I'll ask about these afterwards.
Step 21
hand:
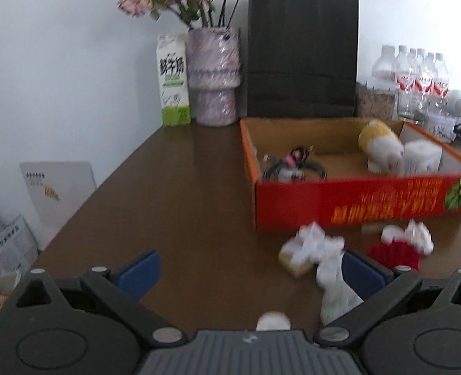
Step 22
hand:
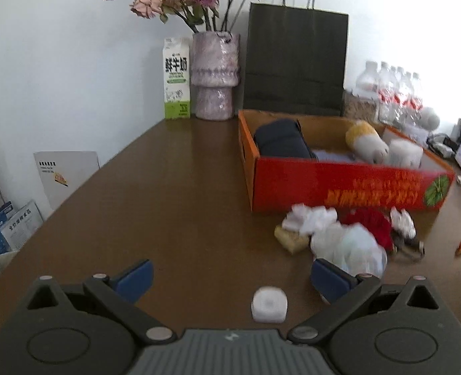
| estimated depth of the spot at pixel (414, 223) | 11 inches |
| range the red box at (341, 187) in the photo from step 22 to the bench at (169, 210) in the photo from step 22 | 8 inches |
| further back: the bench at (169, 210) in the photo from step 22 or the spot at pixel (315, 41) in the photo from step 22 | the spot at pixel (315, 41) in the photo from step 22 |
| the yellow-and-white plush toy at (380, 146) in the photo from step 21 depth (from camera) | 16 inches |
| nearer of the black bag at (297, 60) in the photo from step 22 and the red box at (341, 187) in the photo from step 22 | the red box |
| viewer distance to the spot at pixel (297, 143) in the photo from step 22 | 13 inches |
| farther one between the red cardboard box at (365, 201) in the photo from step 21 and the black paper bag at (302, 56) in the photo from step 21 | the black paper bag |
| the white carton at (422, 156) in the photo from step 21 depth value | 12 inches |
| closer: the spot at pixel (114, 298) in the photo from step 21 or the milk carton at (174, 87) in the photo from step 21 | the spot at pixel (114, 298) in the photo from step 21 |
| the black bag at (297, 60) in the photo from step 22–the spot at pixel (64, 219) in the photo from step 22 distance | 23 inches |
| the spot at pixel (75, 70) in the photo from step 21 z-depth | 30 inches |
